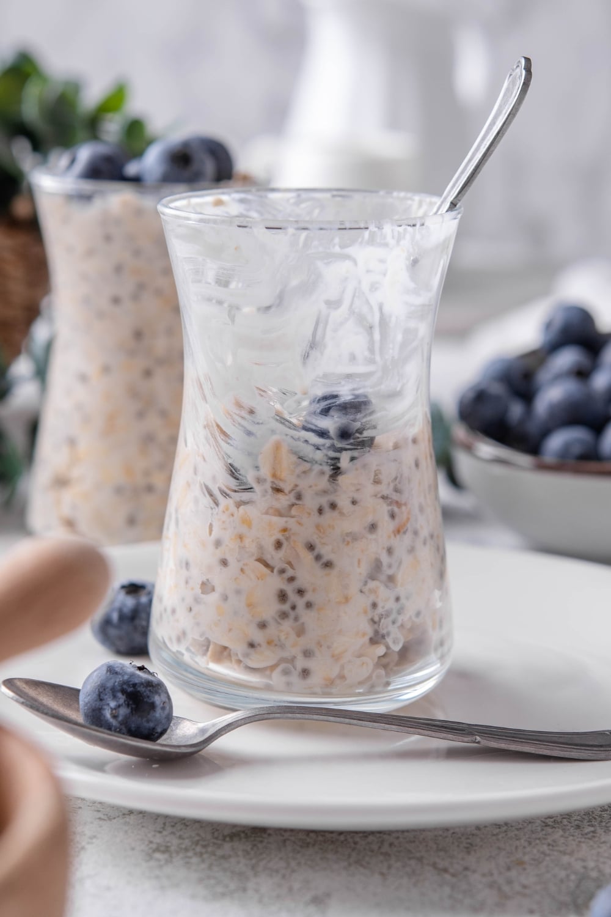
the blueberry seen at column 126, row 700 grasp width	1.8 cm
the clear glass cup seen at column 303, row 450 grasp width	4.9 cm
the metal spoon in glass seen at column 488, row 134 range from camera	35.3 cm
